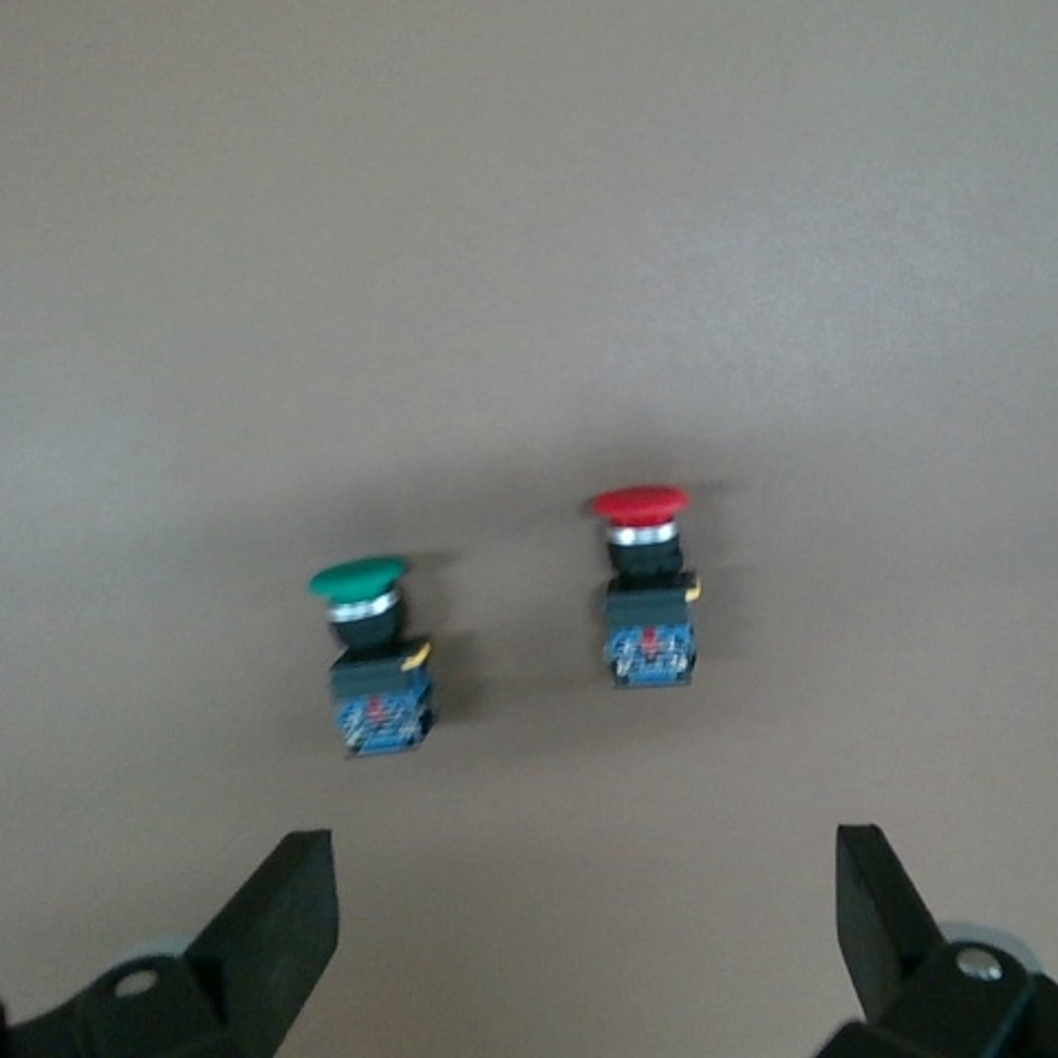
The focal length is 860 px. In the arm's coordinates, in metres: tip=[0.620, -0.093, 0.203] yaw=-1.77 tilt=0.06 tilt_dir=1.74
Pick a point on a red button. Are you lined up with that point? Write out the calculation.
Red button: pixel (649, 505)
Where the gripper would land: (639, 614)
Offset right in the image ≈ 0.005 m
Offset up in the image ≈ 0.045 m
Image right, in the arm's axes = (cos(yaw), sin(yaw)) = (cos(-1.77), sin(-1.77)) = (-0.198, -0.980)
Image up, in the arm's axes = (-sin(yaw), cos(yaw)) = (0.980, -0.198)
Move = offset right × image right + offset up × image up = 0.005 × (-0.198, -0.980) + 0.045 × (0.980, -0.198) = (0.043, -0.014) m
New position = tip + move = (0.620, -0.093) + (0.043, -0.014) = (0.663, -0.107) m
Distance to move = √(0.043² + (-0.014)²) = 0.045 m
Lined up (within 0.02 m)? 0.045 ≥ 0.02, so no
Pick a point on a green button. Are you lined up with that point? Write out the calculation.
Green button: pixel (364, 578)
Where the gripper would land: (639, 614)
Offset right in the image ≈ -0.113 m
Offset up in the image ≈ 0.015 m
Image right, in the arm's axes = (cos(yaw), sin(yaw)) = (cos(-1.77), sin(-1.77)) = (-0.198, -0.980)
Image up, in the arm's axes = (-sin(yaw), cos(yaw)) = (0.980, -0.198)
Move = offset right × image right + offset up × image up = -0.113 × (-0.198, -0.980) + 0.015 × (0.980, -0.198) = (0.037, 0.108) m
New position = tip + move = (0.620, -0.093) + (0.037, 0.108) = (0.657, 0.015) m
Distance to move = √(0.037² + 0.108²) = 0.114 m
Lined up (within 0.02 m)? 0.114 ≥ 0.02, so no
